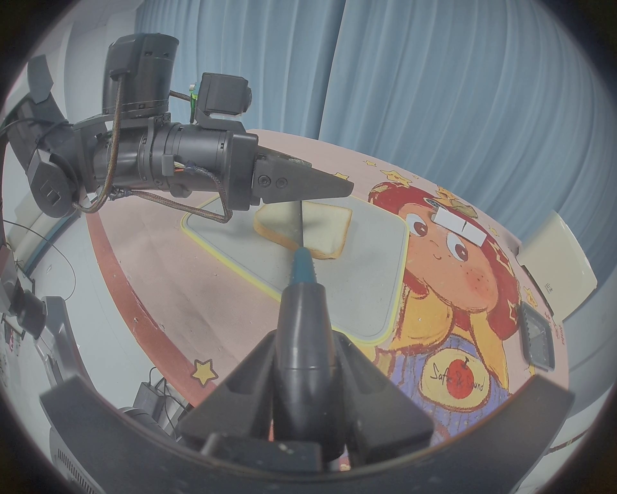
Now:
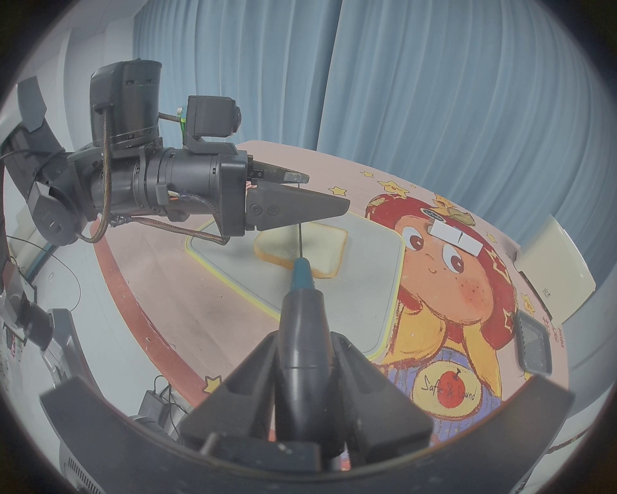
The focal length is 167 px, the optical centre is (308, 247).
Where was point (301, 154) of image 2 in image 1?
[304, 142]
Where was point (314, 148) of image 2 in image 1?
[316, 137]
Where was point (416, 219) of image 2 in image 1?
[420, 207]
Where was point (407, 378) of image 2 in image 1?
[416, 366]
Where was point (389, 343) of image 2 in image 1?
[396, 328]
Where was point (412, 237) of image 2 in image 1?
[415, 224]
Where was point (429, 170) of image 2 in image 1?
[431, 165]
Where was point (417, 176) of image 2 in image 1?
[419, 170]
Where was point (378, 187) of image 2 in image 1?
[381, 175]
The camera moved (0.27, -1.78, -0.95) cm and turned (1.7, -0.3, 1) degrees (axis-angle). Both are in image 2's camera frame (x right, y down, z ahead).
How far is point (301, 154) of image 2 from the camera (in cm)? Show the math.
Same point in image 1: (304, 142)
Lens distortion: too large to triangulate
Depth ≈ 46.3 cm
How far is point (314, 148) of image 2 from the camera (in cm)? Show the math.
Same point in image 1: (316, 137)
Lens distortion: too large to triangulate
Depth ≈ 93.7 cm
